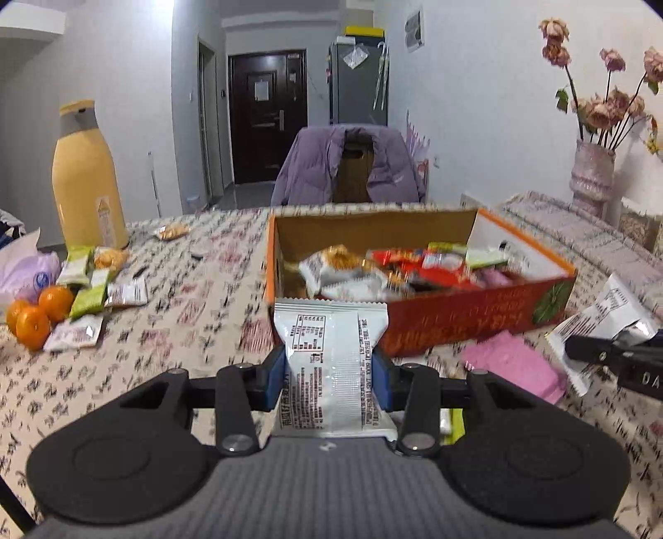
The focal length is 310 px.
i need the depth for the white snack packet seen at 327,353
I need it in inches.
about 6 inches

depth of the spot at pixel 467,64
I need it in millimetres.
about 1234 millimetres

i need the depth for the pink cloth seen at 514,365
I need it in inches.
about 9 inches

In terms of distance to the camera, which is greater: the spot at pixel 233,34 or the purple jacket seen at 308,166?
the spot at pixel 233,34

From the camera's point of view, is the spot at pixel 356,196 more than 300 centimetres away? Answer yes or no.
no

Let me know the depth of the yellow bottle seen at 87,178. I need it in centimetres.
about 40 centimetres

